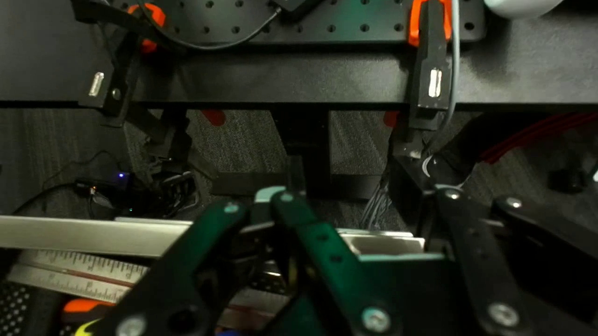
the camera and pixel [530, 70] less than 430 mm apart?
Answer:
yes
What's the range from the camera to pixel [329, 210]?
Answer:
about 1172 mm
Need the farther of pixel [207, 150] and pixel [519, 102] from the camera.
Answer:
pixel [207, 150]
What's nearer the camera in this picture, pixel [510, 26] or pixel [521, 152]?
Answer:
pixel [510, 26]
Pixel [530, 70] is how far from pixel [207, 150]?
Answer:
about 1139 mm
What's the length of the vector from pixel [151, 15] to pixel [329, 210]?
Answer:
about 923 mm
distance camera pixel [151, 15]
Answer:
about 331 mm
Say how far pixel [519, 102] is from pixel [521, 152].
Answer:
about 1020 mm
